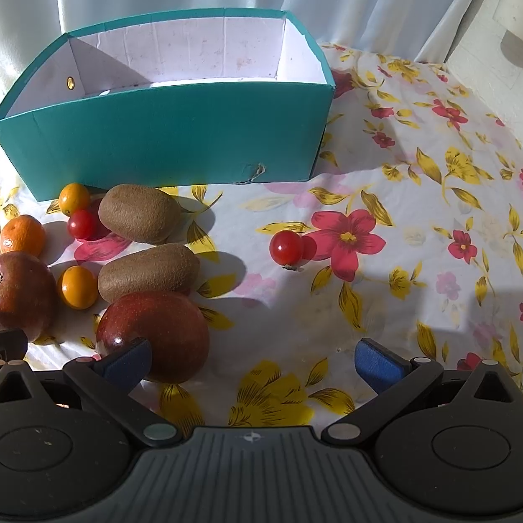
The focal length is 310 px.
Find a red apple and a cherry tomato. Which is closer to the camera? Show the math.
Red apple: at (165, 318), depth: about 16.3 cm
Cherry tomato: at (286, 246), depth: about 23.2 cm
Comparison: 16.3 < 23.2
Closer: red apple
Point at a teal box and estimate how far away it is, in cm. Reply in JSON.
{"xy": [209, 95], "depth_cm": 18.9}
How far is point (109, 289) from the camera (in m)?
0.19
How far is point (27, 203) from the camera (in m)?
0.26
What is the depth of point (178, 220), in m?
0.26
